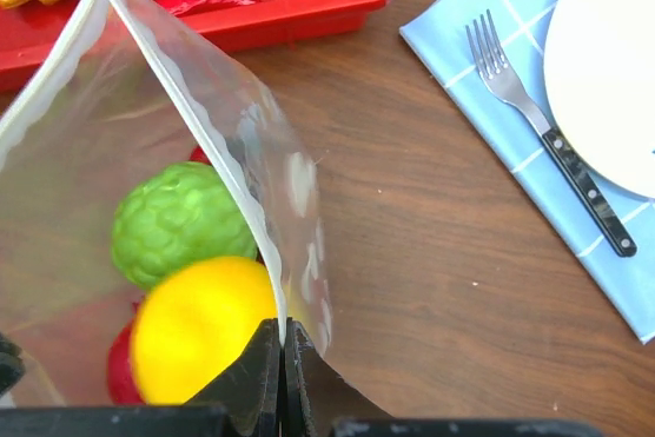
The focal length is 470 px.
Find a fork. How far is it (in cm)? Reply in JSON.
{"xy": [496, 72], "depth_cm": 35.1}
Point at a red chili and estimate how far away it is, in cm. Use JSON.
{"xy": [192, 1], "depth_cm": 33.6}
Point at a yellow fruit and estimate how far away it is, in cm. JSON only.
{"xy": [200, 316], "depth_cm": 17.1}
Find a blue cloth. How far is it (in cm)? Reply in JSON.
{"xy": [520, 7], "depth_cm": 34.9}
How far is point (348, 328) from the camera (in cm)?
37.9
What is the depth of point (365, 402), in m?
0.085
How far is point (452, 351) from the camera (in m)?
0.375
